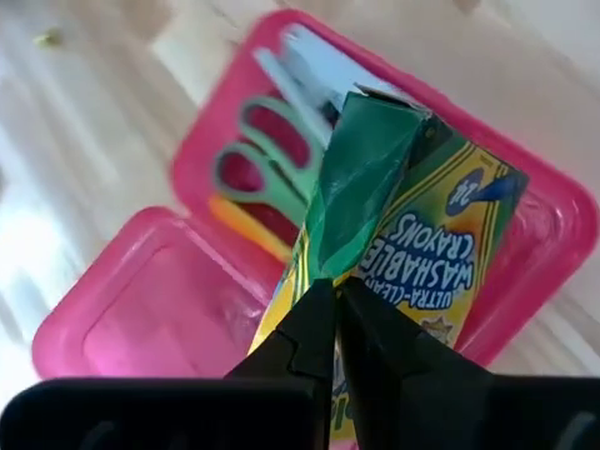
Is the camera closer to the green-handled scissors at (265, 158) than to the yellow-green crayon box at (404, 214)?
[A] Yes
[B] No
[B]
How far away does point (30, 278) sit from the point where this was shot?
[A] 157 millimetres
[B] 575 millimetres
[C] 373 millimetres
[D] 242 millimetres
[C]
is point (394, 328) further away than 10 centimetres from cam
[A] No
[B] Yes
[A]
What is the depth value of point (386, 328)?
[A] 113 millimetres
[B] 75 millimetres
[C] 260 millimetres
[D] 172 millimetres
[B]
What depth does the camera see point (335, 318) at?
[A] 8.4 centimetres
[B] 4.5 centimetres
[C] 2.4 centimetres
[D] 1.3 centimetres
[A]
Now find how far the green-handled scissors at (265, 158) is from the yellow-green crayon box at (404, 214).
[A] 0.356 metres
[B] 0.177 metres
[B]
